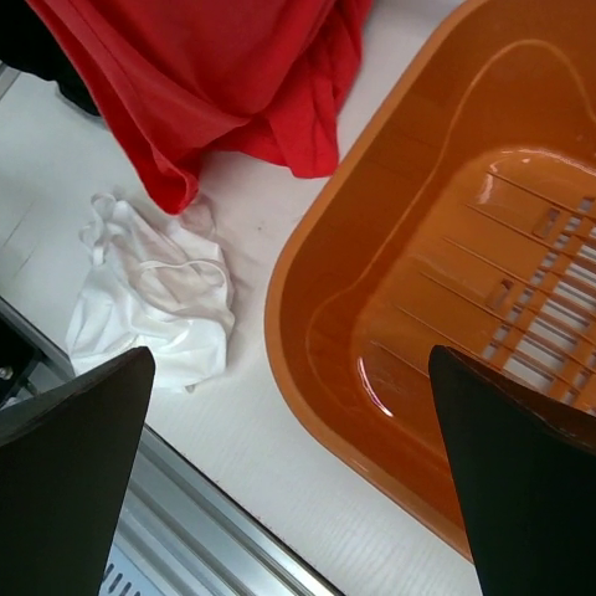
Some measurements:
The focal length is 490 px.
Someone sees this photo directly on a screen. Which half, right or left, should they look at to find the part of the orange plastic tub @ (503, 220)?
Answer:
right
Suppose the image is mirrored so that its left and right trade places. Is the orange plastic tub @ (503, 220) then on the left or right side?
Answer:
left
